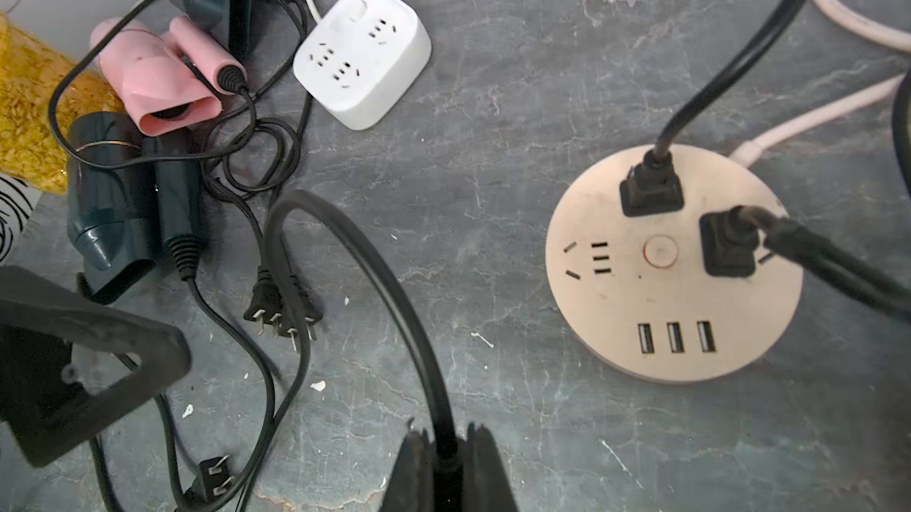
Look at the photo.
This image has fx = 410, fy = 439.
Operator: what is distance of the white square power strip at (364, 53) to the camera
[mm] Reply in plain English.
Robot: It's about 314 millimetres away.
Operator: In this picture, how far from the camera is the round beige socket hub at (673, 324), in mm? Reply in plain English.
Robot: Roughly 185 millimetres.
Operator: What's the minimum gripper opening that fits around the white square power strip at (364, 53), in mm? Reply in plain English.
Robot: Close to 96 millimetres.
Operator: Measure the white square power strip at (364, 53) to the black plug at (652, 192), straight line. [mm] Reply in plain English.
Robot: I get 230 millimetres.
Operator: Camera distance of the black plug at (652, 192), in mm? Reply in plain English.
Robot: The black plug at (652, 192) sits about 186 millimetres away.
